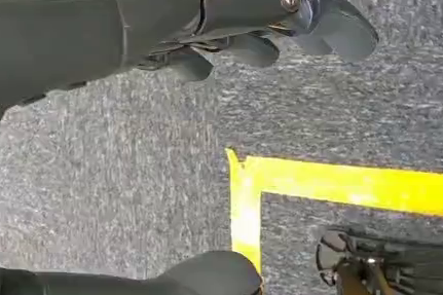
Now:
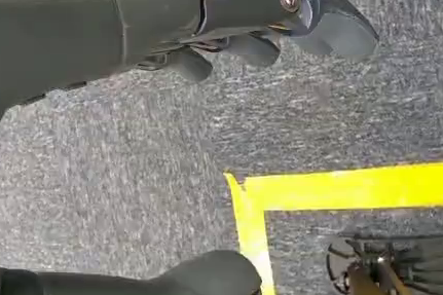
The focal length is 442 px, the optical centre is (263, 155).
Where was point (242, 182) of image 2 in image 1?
[242, 160]
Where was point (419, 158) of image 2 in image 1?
[425, 166]
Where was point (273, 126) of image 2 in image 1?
[282, 110]
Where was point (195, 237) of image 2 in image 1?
[188, 206]
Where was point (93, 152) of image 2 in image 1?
[93, 104]
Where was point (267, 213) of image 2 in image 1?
[264, 194]
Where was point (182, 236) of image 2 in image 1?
[175, 203]
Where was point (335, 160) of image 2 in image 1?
[340, 154]
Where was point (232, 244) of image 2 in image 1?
[224, 218]
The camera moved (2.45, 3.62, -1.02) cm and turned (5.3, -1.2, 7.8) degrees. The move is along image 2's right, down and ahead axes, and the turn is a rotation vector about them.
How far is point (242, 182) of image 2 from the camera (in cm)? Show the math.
Same point in image 1: (242, 160)
Lens distortion: small
With the camera's turn undone = (242, 160) rotated by (-5.3, 1.2, -7.8) degrees = (255, 203)
Parallax in y = 203 - 182 = 21 px
Pixels from centre = 203 - 155 = 48 px
Depth = (focal length * move down - pixels from centre * move ahead) / parallax = (442 * 3.62 - 48 * (-1.02)) / 21 = (1600.04 - (-48.96)) / 21 = 1649 / 21 = 78.5 cm
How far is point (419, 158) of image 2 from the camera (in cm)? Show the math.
Same point in image 1: (425, 166)
Lens distortion: small
With the camera's turn undone = (425, 166) rotated by (-5.3, 1.2, -7.8) degrees = (439, 184)
Parallax in y = 184 - 158 = 26 px
Pixels from centre = 184 - 155 = 29 px
Depth = (focal length * move down - pixels from centre * move ahead) / parallax = (442 * 3.62 - 29 * (-1.02)) / 26 = (1600.04 - (-29.58)) / 26 = 1629.62 / 26 = 62.7 cm
